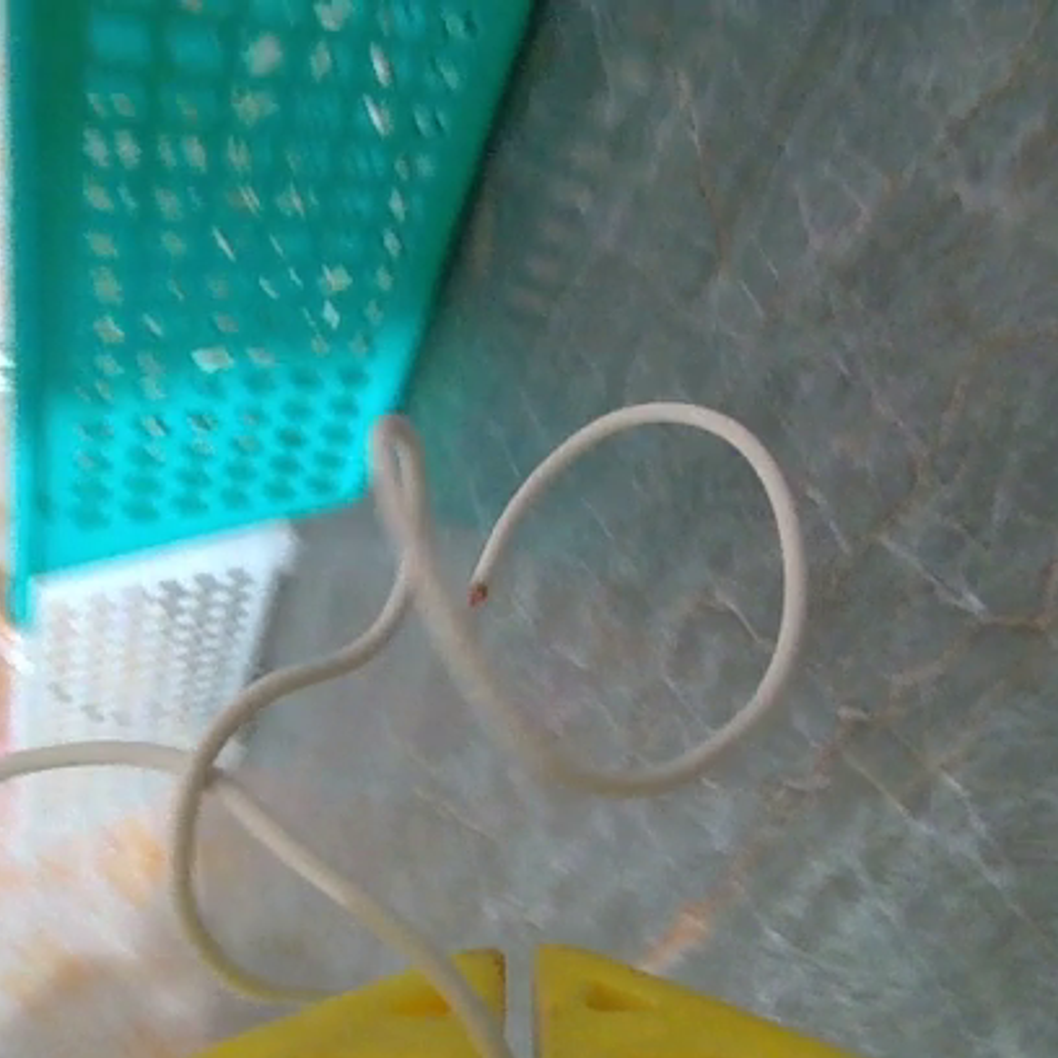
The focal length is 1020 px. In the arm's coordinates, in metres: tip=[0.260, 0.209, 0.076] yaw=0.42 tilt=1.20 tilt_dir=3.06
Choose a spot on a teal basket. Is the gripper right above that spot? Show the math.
Teal basket: pixel (239, 175)
Spot straight below the gripper: (999, 914)
Error right in the picture ≈ -0.126 m
Error up in the picture ≈ 0.127 m
Picture right, in the arm's axes = (cos(yaw), sin(yaw)) = (cos(0.42), sin(0.42)) = (0.913, 0.408)
Picture up, in the arm's axes = (-sin(yaw), cos(yaw)) = (-0.408, 0.913)
Move = error right × picture right + error up × picture up = -0.126 × (0.913, 0.408) + 0.127 × (-0.408, 0.913) = (-0.167, 0.065) m
Goal = tip + move = (0.260, 0.209) + (-0.167, 0.065) = (0.093, 0.274) m
Length of the move = √((-0.167)² + 0.065²) = 0.179 m
Lined up (within 0.02 m)? 0.179 ≥ 0.02, so no
